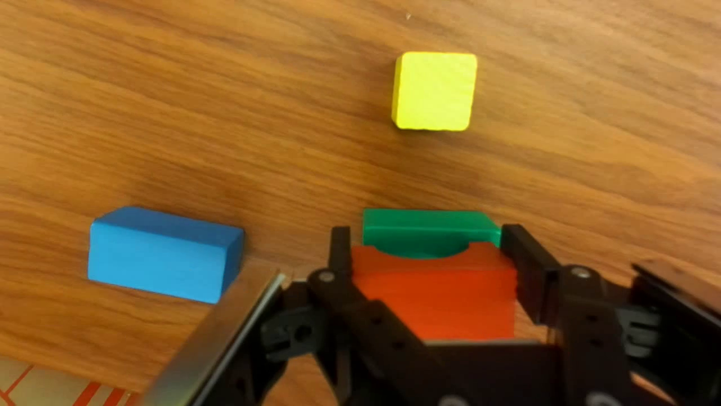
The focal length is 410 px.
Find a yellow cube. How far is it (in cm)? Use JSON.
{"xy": [435, 91], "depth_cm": 16.3}
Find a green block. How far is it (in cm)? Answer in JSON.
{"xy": [428, 220], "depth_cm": 18.5}
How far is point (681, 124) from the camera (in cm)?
19.3
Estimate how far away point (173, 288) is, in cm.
18.5
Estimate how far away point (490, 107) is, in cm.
19.3
